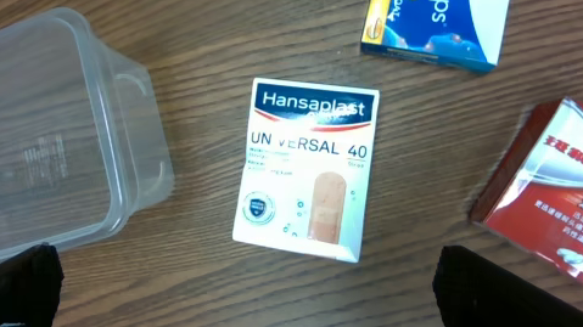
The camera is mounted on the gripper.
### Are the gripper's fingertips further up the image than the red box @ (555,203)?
No.

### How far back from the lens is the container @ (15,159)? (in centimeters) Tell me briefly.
Close to 34.0cm.

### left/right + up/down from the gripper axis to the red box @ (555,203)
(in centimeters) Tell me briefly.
Move 17.4cm right and 6.0cm down.

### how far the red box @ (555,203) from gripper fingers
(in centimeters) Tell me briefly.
21.4cm in a straight line.

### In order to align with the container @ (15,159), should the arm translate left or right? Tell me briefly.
That's left.

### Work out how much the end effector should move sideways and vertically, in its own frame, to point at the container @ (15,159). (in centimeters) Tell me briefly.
It's 19.8cm left and 9.8cm down.

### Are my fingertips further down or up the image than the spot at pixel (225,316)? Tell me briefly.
In the image, the fingertips appear further up.

